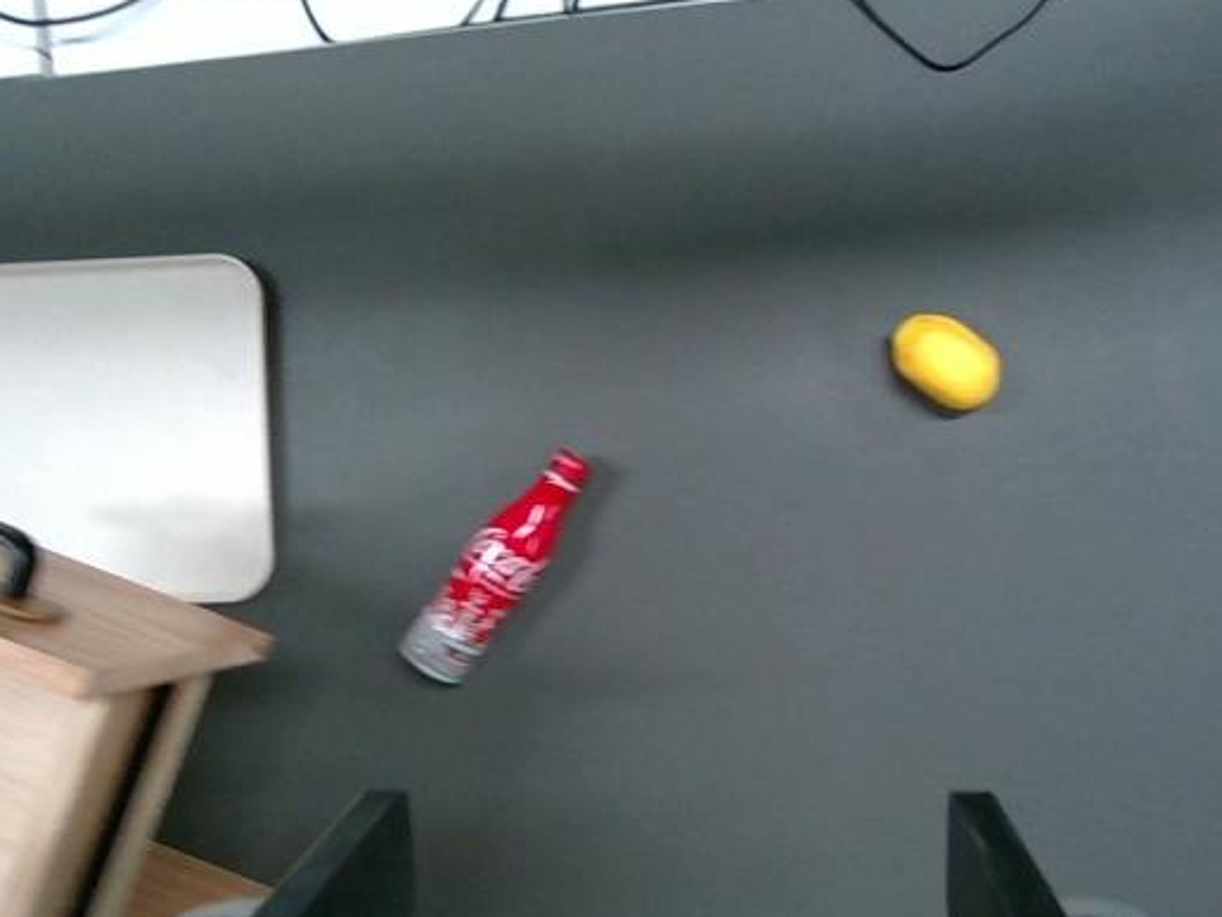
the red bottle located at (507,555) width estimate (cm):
5
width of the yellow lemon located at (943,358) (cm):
6
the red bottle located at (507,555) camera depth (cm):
65
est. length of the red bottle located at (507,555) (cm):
19
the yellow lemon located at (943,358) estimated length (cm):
8
